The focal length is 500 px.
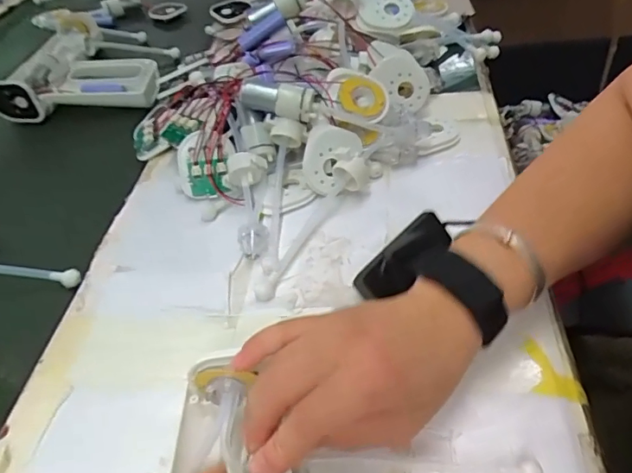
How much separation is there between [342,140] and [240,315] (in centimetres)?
17.3

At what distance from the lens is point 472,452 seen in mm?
263

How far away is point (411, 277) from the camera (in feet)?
0.95

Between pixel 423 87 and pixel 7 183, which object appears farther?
pixel 7 183

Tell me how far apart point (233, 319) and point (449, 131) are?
26.5 cm

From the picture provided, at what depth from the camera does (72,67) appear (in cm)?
63.3

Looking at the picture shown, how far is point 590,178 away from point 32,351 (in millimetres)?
432

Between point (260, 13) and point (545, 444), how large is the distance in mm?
442

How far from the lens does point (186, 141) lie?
435 mm

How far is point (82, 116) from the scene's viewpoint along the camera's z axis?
615 millimetres

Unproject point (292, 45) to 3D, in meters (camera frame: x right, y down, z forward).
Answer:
(-0.021, -0.182, 0.473)

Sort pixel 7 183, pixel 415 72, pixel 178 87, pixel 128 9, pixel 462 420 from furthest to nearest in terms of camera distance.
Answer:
pixel 128 9
pixel 7 183
pixel 178 87
pixel 415 72
pixel 462 420

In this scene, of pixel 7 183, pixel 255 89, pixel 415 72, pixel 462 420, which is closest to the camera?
pixel 462 420

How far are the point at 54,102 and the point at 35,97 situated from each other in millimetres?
21

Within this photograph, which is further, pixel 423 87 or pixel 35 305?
pixel 423 87

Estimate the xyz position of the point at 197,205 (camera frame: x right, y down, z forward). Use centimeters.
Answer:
(-10.0, -2.6, 43.1)

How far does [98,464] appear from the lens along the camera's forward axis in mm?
284

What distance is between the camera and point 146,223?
0.42 metres

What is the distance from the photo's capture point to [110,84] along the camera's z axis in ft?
1.95

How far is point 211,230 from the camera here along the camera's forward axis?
41.2cm

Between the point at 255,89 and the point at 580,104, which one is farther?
the point at 580,104

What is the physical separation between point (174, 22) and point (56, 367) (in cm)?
63.8

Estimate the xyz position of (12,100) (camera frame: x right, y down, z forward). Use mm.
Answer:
(-339, -153, 583)
